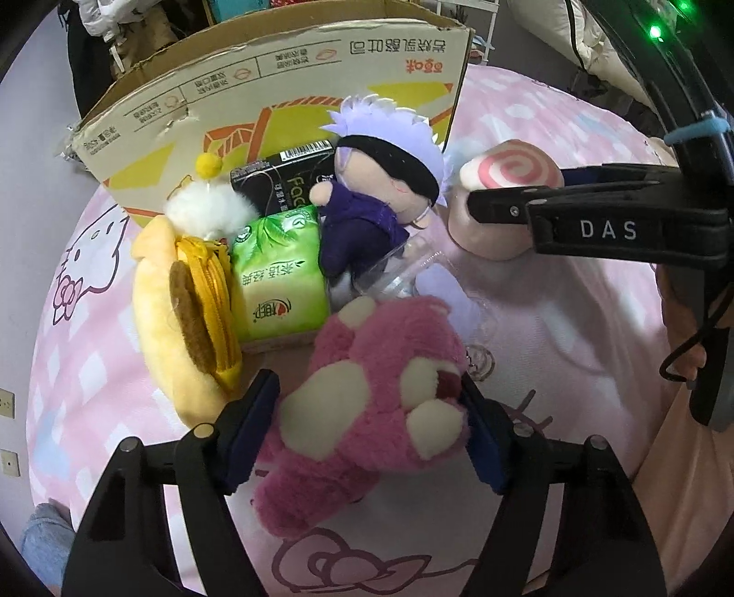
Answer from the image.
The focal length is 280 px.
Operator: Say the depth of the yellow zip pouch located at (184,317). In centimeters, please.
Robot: 9.2 cm
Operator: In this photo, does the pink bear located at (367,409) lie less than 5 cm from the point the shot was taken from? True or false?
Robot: false
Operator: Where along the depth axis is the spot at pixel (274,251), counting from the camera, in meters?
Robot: 0.140 m
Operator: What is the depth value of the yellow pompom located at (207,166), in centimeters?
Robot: 12.5 cm
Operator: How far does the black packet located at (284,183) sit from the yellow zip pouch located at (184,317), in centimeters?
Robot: 9.9 cm
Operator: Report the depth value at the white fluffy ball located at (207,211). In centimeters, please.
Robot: 13.3 cm
